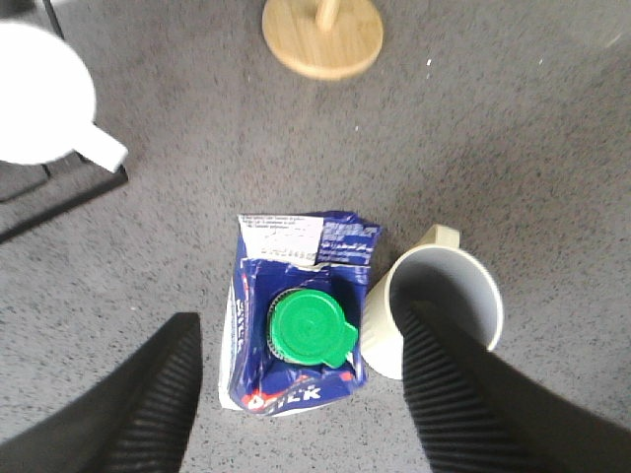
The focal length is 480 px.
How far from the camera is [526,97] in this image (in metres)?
0.545

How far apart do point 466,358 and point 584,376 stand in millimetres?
405

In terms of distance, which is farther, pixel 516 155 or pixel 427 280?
pixel 516 155

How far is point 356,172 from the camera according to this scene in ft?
1.573

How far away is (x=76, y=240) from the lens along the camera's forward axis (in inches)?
15.90

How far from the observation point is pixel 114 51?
1.604 feet

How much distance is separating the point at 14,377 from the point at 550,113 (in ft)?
1.849

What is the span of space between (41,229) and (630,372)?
20.39 inches

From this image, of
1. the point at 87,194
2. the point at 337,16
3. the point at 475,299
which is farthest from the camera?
the point at 337,16

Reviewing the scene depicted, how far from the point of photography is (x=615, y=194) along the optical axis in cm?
50.4

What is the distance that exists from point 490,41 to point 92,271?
1.617 ft

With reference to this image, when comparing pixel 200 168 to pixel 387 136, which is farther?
pixel 387 136

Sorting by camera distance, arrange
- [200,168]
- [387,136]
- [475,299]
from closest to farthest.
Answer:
[475,299] → [200,168] → [387,136]

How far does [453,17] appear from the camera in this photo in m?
0.580

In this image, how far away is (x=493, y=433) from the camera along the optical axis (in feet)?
0.241

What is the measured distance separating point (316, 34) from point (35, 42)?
31.6 cm

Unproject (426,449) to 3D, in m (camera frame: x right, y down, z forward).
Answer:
(0.023, 0.048, 0.099)

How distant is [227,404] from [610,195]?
0.428 meters

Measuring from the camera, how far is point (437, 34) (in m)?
0.566

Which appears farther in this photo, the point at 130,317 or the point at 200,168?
the point at 200,168

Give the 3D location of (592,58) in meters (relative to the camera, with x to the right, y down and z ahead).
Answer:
(0.331, -0.187, 0.584)

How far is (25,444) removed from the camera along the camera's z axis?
0.217 feet

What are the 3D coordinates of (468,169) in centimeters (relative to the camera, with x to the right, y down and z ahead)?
(15.7, -4.6, 49.7)
